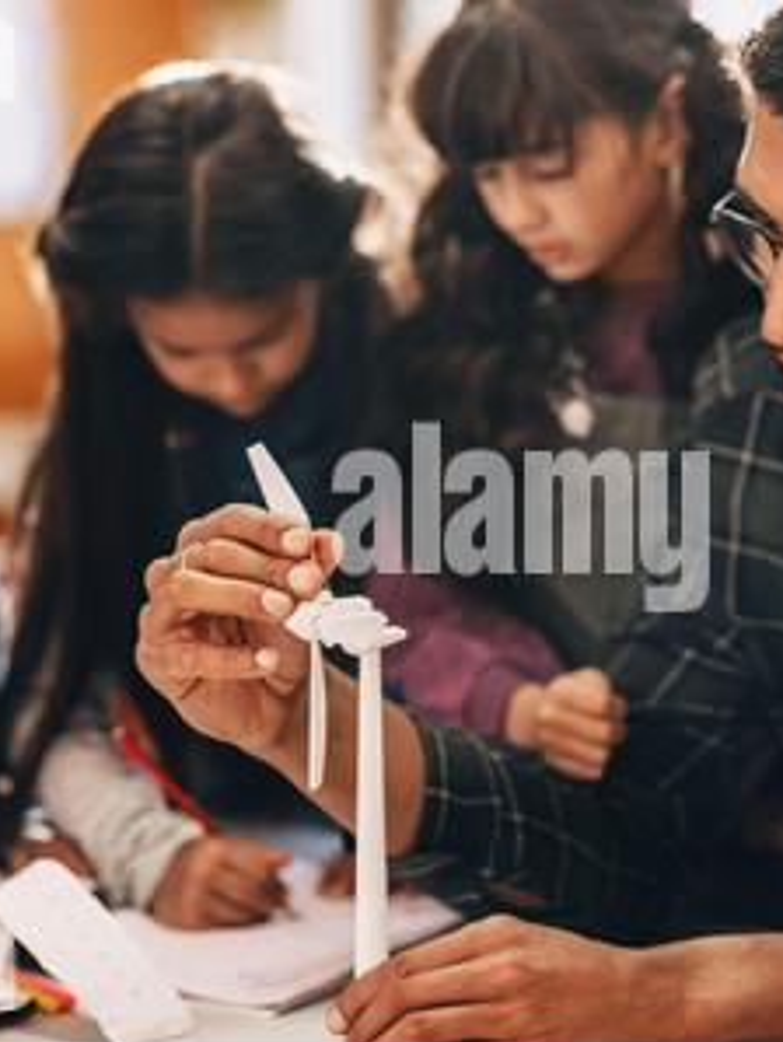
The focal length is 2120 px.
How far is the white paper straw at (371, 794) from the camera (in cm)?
101.8
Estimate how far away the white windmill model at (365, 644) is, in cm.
101.7
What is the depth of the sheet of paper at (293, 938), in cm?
120.1
